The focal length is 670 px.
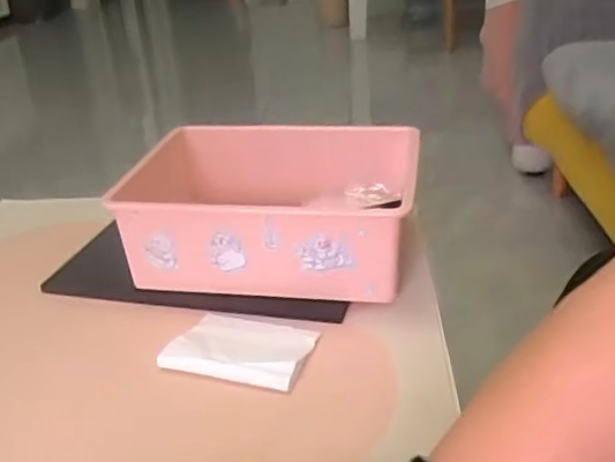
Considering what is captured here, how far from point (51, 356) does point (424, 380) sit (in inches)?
13.70

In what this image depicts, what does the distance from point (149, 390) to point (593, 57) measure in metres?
1.156

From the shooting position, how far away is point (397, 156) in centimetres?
80.1

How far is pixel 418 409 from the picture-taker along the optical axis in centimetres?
52.5

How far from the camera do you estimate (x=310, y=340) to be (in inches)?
24.56

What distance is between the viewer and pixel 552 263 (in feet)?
4.740

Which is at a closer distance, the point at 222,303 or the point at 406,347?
the point at 406,347

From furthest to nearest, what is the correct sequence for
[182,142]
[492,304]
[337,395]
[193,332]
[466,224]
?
1. [466,224]
2. [492,304]
3. [182,142]
4. [193,332]
5. [337,395]

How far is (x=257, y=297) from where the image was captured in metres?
0.682

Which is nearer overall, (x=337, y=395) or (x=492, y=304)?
(x=337, y=395)

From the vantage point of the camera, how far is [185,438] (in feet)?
1.708

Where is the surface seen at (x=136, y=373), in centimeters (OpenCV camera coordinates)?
(-15.7, 13.1, 60.8)

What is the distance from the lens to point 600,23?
4.789ft

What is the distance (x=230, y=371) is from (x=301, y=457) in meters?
0.115

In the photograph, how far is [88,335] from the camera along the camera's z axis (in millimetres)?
657

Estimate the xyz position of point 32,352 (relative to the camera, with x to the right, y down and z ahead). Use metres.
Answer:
(-0.263, 0.117, 0.630)

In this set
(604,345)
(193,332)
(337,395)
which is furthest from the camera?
(193,332)

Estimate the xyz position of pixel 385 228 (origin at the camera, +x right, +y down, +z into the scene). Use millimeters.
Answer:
(70, -2, 604)

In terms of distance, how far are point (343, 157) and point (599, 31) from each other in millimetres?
922

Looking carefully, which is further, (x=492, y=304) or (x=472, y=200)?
(x=472, y=200)

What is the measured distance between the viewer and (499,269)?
1396 mm

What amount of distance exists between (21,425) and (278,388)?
218 mm

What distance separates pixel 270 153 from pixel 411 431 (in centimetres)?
42.6
